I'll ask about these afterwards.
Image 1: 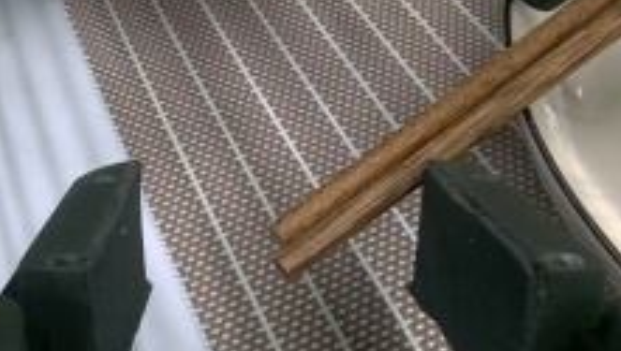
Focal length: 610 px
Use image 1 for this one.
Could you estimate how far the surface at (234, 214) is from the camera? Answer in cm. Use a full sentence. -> The camera depth at the surface at (234, 214) is 14.2 cm.
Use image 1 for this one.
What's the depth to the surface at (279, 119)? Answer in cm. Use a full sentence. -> The z-distance from the camera to the surface at (279, 119) is 15.7 cm.
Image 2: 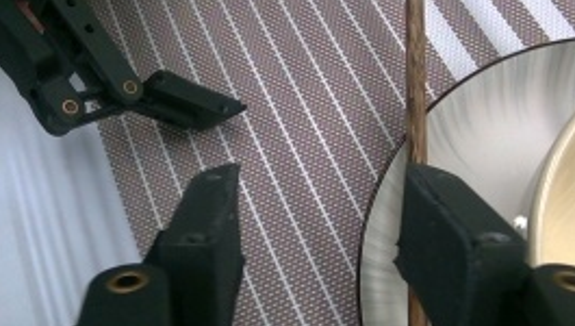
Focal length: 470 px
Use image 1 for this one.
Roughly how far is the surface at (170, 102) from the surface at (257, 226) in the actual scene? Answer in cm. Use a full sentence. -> In the real scene, the surface at (170, 102) and the surface at (257, 226) are separated by 4.4 cm, point to point.
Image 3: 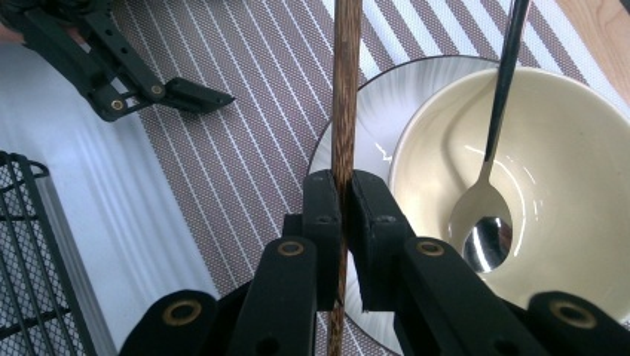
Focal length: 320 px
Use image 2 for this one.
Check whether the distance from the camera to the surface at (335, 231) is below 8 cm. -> nope
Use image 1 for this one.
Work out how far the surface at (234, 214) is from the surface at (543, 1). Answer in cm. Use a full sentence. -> The surface at (234, 214) and the surface at (543, 1) sit about 8.0 cm from each other.
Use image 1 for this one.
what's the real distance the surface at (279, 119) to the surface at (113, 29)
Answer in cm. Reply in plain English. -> Straight-line distance, the surface at (279, 119) to the surface at (113, 29): 6.0 cm.
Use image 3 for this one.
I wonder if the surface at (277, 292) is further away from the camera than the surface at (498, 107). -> nope
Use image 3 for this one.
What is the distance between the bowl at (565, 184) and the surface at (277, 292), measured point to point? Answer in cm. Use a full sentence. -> distance from the bowl at (565, 184) to the surface at (277, 292) is roughly 18.4 cm
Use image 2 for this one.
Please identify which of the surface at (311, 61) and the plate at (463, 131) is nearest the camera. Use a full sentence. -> For the surface at (311, 61) versus the plate at (463, 131), closer to the camera is the plate at (463, 131).
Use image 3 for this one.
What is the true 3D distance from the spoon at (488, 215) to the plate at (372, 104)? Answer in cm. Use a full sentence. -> The segment joining the spoon at (488, 215) and the plate at (372, 104) has a length of 9.1 cm.
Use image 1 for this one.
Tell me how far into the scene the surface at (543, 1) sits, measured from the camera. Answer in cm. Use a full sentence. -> The distance between the camera and the surface at (543, 1) comes out to 13.2 cm.
